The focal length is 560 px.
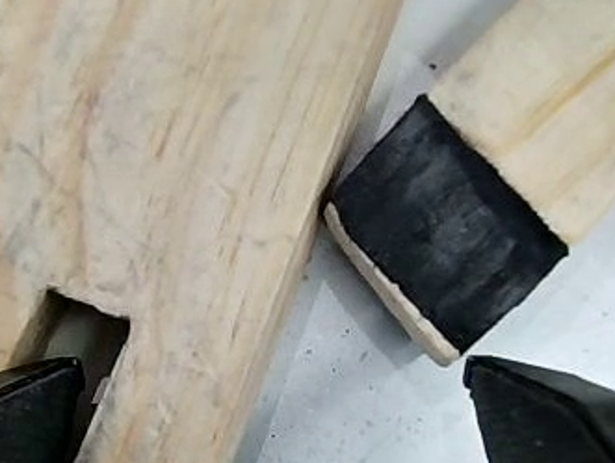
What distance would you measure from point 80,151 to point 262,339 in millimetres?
45

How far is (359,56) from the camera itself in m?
0.104

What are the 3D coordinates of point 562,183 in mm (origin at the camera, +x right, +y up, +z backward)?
(42, 8, -100)

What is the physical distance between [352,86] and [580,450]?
0.067 metres

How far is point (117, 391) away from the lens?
0.083 m

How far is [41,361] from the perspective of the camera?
0.290ft

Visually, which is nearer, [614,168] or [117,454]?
[117,454]

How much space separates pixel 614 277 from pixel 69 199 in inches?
4.10

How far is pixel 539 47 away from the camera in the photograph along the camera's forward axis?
0.106m

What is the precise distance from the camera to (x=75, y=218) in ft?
0.307

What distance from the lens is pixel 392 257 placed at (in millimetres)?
99

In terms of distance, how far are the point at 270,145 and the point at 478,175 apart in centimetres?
3.6

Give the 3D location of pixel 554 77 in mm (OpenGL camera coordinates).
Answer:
(42, 25, -105)

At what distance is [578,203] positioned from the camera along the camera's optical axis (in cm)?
9.9

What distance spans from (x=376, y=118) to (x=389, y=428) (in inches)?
2.49

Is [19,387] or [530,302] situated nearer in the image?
[19,387]

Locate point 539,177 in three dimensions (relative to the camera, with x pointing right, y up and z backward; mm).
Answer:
(39, 8, -100)

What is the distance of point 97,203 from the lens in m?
0.094

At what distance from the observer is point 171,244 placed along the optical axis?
92 millimetres
